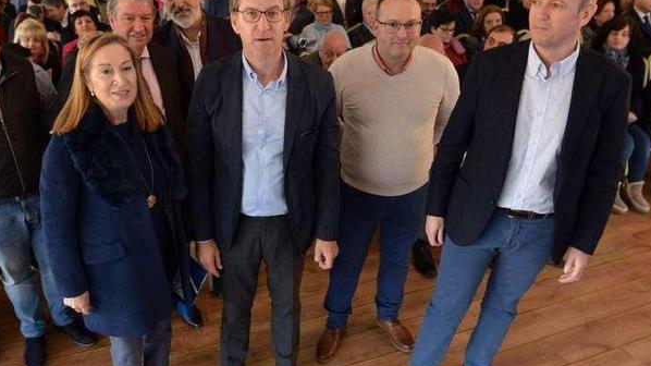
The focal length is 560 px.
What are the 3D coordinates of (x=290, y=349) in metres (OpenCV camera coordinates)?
(-0.15, 0.67, 2.26)

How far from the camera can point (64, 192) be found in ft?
5.32

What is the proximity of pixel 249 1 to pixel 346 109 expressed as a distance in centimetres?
71

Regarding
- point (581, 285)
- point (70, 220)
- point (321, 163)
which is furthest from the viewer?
point (581, 285)

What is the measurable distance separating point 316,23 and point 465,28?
5.88ft

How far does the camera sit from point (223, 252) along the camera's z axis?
206 centimetres

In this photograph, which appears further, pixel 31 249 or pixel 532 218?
pixel 31 249

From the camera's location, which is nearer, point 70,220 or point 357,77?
point 70,220

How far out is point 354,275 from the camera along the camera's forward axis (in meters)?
2.54

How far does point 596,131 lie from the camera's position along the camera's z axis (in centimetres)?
174

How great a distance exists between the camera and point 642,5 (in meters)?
4.74

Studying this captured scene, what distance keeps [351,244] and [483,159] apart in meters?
0.82

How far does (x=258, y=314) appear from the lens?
9.60 ft

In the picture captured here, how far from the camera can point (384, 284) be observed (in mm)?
2653

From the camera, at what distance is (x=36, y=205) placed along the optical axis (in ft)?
7.55

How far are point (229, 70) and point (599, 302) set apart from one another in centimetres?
240

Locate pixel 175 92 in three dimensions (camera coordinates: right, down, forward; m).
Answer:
(-0.66, -0.40, 2.40)

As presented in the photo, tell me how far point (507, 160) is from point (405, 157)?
53cm

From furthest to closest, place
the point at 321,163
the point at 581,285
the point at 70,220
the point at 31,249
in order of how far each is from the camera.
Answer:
1. the point at 581,285
2. the point at 31,249
3. the point at 321,163
4. the point at 70,220

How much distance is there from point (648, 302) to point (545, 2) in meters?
2.16

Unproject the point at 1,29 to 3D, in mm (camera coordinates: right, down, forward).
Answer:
(-3015, -1424, 5037)

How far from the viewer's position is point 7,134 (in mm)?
2104

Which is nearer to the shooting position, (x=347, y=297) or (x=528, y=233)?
(x=528, y=233)
